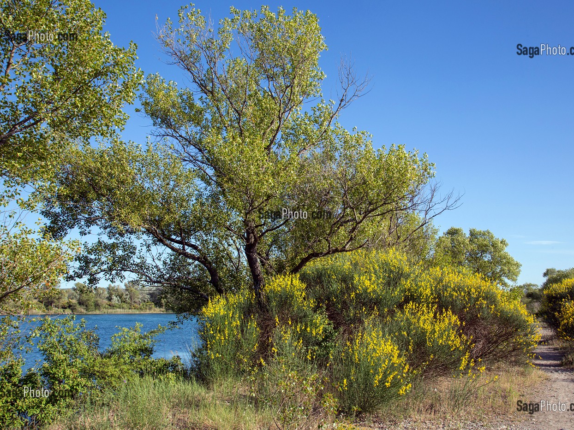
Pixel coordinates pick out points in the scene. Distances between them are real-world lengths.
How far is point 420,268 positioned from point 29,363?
702 inches

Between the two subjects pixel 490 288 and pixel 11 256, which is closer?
pixel 11 256

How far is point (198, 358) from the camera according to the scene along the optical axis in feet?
31.6

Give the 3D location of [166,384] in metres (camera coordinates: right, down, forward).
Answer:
(-2.63, 3.72, 8.19)

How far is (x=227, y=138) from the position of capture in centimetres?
1361

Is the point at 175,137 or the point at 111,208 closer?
the point at 111,208

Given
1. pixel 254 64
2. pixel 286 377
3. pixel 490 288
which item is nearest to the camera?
pixel 286 377

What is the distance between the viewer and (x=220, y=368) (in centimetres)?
871

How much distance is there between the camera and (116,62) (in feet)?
34.4

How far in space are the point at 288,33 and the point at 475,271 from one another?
32646mm

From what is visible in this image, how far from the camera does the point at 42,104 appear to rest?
31.3 feet

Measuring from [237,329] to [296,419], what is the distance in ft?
12.1

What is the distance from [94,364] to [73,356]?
2.11 feet

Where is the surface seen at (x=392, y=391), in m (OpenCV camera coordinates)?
(2.16, 3.58, 7.50)

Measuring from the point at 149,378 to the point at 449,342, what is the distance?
279 inches

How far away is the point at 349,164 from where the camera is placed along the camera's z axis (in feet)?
46.7

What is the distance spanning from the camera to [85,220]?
14.5 meters

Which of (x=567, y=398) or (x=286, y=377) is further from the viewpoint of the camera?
(x=567, y=398)

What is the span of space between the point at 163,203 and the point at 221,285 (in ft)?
13.7

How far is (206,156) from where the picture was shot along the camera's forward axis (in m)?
15.4

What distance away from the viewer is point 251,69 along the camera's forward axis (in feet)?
51.5

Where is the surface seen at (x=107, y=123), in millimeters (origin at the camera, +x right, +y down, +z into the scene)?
(-5220, -2680, 10929)

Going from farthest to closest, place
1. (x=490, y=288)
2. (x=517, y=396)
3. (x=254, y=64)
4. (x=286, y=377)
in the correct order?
1. (x=254, y=64)
2. (x=490, y=288)
3. (x=517, y=396)
4. (x=286, y=377)
